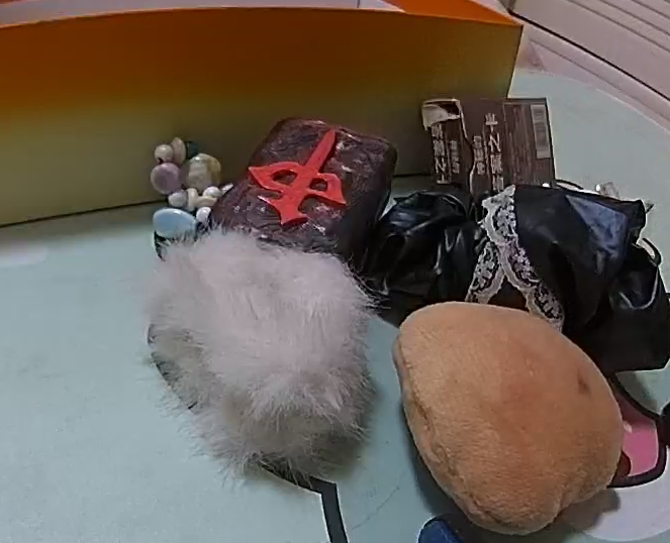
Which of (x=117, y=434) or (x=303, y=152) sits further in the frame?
(x=303, y=152)

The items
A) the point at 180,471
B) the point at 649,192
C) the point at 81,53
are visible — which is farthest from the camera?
the point at 649,192

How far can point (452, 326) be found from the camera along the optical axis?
14.0 cm

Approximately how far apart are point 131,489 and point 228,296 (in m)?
0.047

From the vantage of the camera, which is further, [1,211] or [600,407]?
[1,211]

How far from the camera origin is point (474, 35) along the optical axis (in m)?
0.219

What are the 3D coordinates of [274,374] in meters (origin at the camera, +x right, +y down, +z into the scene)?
(-0.012, 0.020, 0.119)

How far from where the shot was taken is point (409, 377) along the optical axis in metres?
0.136

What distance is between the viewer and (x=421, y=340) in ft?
0.456

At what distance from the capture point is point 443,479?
4.89 inches

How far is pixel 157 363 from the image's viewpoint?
5.96 inches

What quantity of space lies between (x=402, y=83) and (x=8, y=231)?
14.8cm

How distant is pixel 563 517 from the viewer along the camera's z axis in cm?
13.6

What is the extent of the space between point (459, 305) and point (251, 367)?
5.5cm

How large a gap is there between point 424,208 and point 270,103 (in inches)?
2.48

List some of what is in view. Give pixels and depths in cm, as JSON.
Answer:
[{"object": "tan plush", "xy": [500, 425], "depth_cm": 12.0}, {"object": "pale green table", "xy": [4, 465], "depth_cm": 11.8}, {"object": "white fur ball", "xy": [263, 354], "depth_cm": 12.2}, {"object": "brown card box", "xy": [495, 142], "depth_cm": 22.2}, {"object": "orange box", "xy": [177, 102], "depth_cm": 18.6}]

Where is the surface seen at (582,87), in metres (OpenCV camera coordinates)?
(0.206, -0.148, 0.463)

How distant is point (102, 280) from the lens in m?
0.176
